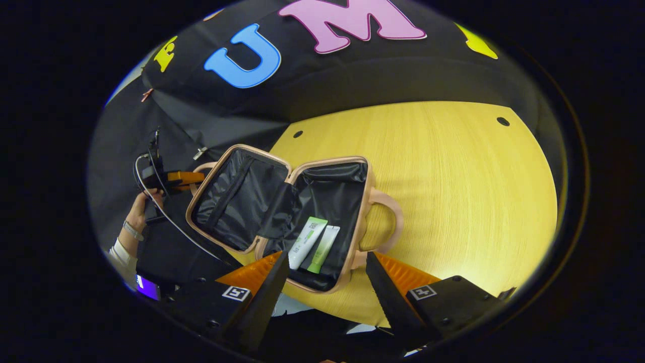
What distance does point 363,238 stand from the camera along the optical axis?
0.30m

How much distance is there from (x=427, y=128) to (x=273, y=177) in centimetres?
50.0

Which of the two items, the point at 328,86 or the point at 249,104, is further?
the point at 249,104

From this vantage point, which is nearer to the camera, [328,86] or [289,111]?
[328,86]

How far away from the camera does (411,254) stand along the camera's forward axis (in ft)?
0.78

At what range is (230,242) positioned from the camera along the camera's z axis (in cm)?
37.5

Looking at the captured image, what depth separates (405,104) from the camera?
48.9 cm

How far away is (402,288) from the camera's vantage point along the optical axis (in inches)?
2.87

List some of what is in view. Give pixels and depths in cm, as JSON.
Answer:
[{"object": "yellow counter", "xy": [454, 191], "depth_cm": 25.7}]

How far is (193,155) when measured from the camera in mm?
634

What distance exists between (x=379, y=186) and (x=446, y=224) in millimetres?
187

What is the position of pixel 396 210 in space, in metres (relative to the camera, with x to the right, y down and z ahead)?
(0.135, 0.052, 0.276)

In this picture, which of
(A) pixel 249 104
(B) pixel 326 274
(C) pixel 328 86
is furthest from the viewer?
(A) pixel 249 104

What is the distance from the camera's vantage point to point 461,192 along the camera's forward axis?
24.5cm

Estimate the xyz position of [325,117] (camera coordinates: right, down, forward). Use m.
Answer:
(0.007, -0.364, 0.693)

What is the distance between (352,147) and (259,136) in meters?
0.57

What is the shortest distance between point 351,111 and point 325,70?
241 mm

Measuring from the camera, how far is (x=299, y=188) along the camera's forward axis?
1.470 feet
